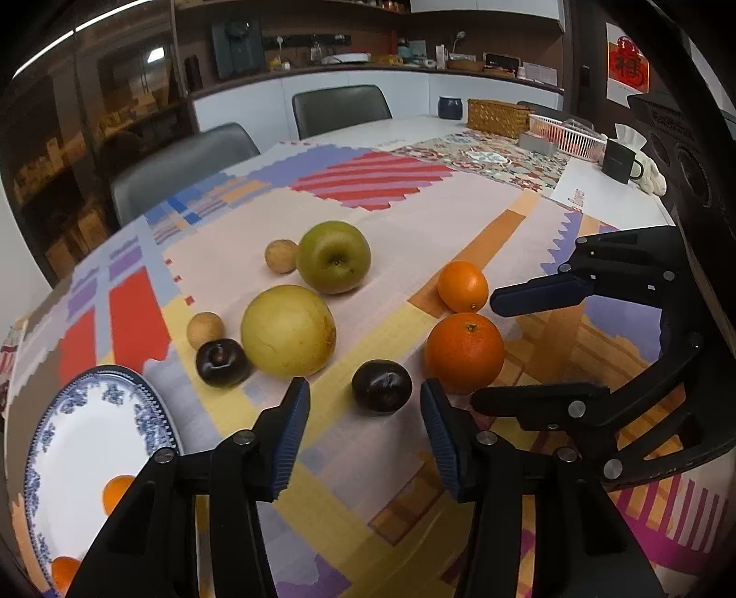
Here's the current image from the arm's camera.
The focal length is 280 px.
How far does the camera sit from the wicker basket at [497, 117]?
Approximately 57.5 cm.
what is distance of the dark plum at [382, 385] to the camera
Approximately 12.0 cm.
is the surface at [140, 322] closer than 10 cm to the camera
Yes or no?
No.
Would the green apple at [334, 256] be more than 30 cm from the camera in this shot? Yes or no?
No.
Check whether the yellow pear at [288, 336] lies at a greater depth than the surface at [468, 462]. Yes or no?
Yes.
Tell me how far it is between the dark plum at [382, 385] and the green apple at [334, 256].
Approximately 8.5 cm.
